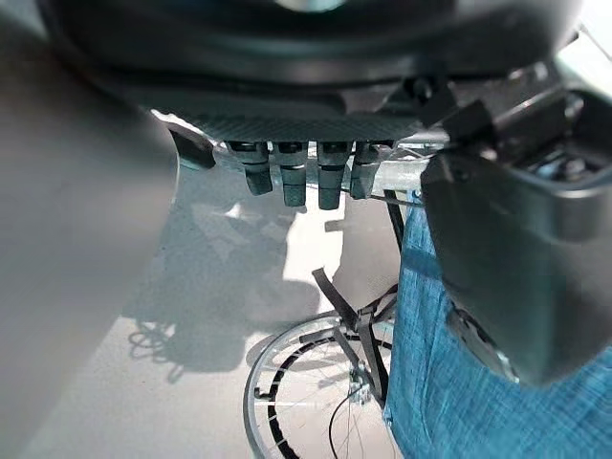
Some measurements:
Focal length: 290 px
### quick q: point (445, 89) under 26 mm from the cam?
No.

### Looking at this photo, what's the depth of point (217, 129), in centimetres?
7.2

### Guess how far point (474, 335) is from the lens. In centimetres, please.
8.2

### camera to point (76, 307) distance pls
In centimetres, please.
9.7

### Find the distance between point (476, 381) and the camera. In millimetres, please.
297

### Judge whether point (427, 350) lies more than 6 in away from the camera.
Yes.

